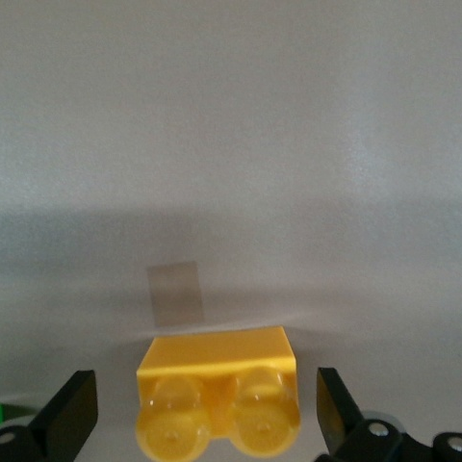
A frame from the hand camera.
Euclidean distance to the small yellow two-stud plastic block at <220, 398> from fingertips - 2cm
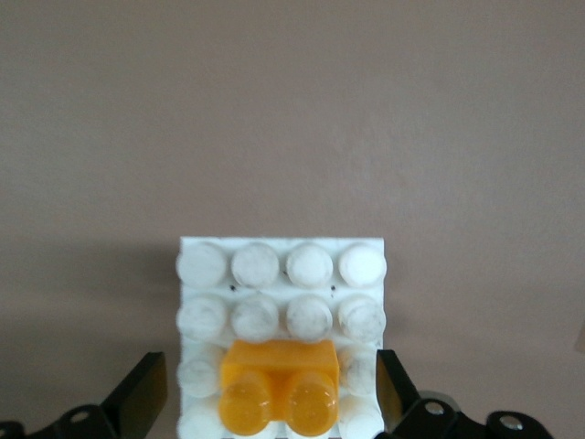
Euclidean distance to the yellow block at <281, 386> from fingertips - 2cm
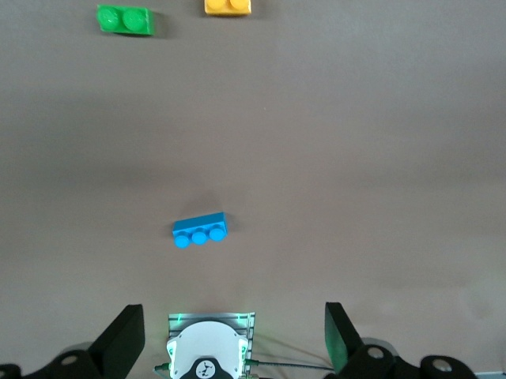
Euclidean distance to the green brick at <125, 20> from fingertips - 40cm
